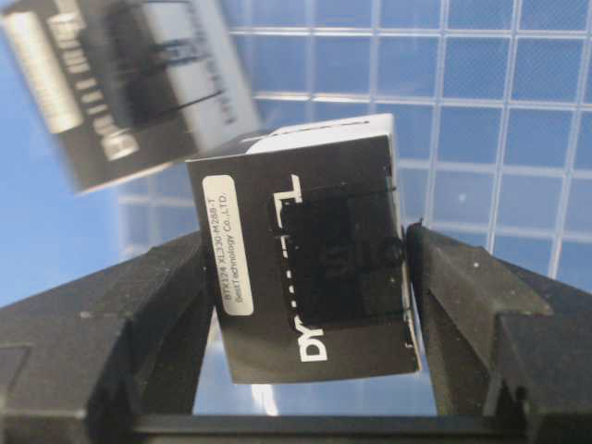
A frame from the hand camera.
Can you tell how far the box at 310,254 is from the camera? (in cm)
12 cm

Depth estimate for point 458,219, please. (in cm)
22 cm

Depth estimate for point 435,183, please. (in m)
0.22 m

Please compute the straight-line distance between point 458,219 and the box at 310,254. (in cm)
11 cm

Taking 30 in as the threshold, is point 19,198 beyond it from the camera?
no

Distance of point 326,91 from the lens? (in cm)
22 cm

